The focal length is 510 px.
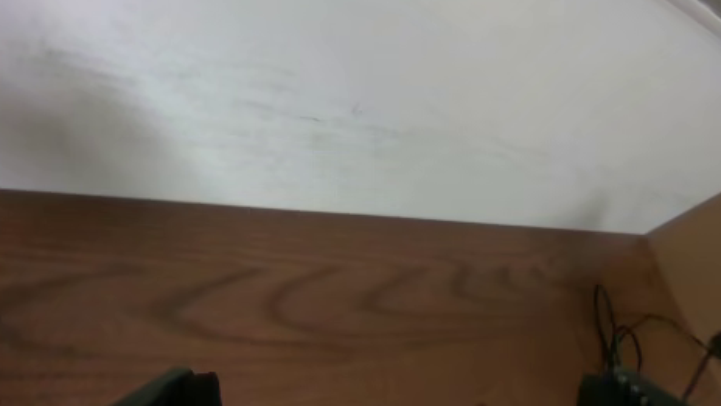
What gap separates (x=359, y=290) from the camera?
53.0 cm

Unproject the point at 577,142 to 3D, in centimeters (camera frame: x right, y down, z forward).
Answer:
(24.5, -6.9, 55.4)

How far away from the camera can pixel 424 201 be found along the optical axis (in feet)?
1.951

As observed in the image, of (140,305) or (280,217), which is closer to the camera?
(140,305)

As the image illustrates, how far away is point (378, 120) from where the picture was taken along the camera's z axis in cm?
43.7

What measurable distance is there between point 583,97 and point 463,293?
0.265 m

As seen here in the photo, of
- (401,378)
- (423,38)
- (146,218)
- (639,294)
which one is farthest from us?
(639,294)

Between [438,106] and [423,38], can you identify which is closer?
[423,38]

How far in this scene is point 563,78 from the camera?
445mm

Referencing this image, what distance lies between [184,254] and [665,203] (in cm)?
76.7

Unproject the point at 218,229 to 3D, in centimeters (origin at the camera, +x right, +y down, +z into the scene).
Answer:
(-13.1, 2.5, 48.1)

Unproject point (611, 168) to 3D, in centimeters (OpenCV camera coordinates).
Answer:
(33.2, -4.6, 64.2)

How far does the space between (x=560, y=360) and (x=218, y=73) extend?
1.780 feet

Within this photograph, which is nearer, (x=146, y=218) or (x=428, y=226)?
(x=146, y=218)

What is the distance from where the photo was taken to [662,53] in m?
0.444

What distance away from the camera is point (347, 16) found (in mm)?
333

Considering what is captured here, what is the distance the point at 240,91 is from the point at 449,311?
35.0 centimetres

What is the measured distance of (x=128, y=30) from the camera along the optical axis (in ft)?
1.009

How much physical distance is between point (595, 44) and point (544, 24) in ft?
0.219

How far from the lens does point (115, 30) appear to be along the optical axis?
306mm

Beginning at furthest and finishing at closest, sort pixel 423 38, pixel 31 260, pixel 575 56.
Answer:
pixel 575 56, pixel 31 260, pixel 423 38

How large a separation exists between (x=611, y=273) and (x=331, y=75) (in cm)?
66.2

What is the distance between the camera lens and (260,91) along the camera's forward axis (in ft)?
1.231
